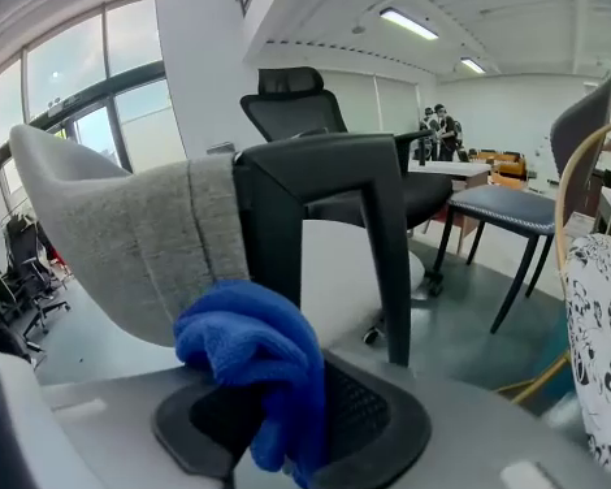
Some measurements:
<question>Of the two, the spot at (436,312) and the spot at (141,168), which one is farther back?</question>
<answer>the spot at (141,168)</answer>
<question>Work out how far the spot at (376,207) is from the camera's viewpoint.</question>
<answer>0.5 feet</answer>
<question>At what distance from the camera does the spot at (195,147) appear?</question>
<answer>8.2 feet</answer>
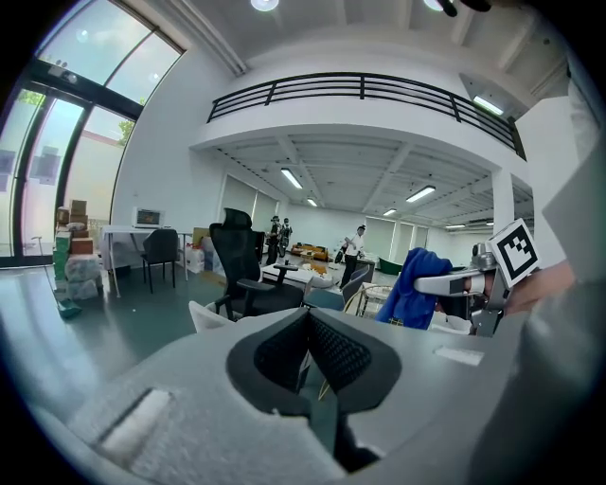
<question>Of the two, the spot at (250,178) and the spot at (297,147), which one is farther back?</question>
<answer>the spot at (250,178)</answer>
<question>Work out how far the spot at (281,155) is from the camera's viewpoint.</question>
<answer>9.2 feet</answer>
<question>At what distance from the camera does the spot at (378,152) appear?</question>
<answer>6.7 feet</answer>
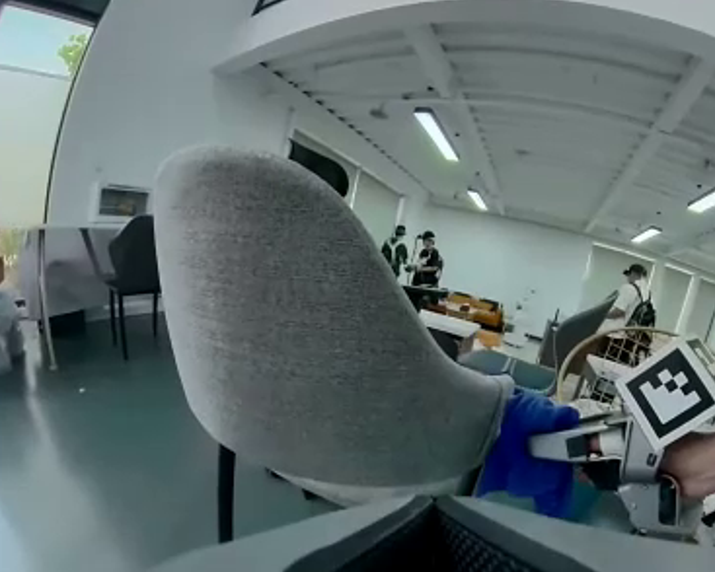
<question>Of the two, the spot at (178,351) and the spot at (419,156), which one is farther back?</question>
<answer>the spot at (419,156)</answer>
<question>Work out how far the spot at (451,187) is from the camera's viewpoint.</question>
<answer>16.2 feet</answer>
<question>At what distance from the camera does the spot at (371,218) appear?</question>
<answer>17.4 feet</answer>
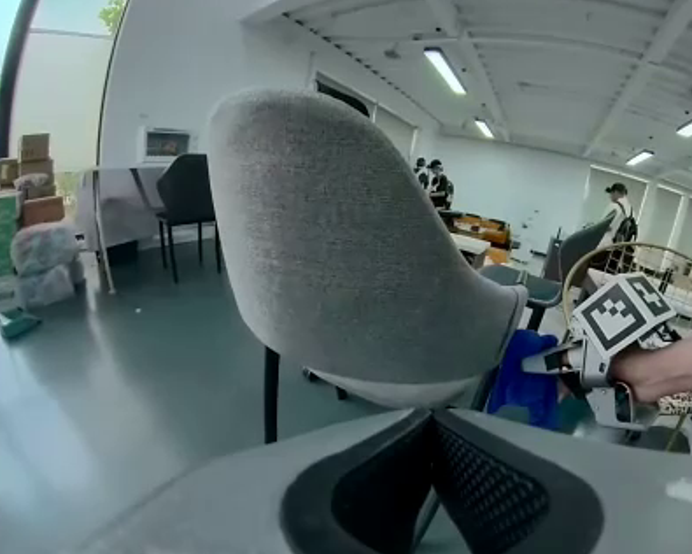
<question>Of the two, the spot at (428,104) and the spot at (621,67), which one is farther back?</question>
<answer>the spot at (428,104)</answer>
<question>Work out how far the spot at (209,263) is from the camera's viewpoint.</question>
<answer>7.2 feet</answer>
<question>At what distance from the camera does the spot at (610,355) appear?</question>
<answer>0.5 feet</answer>
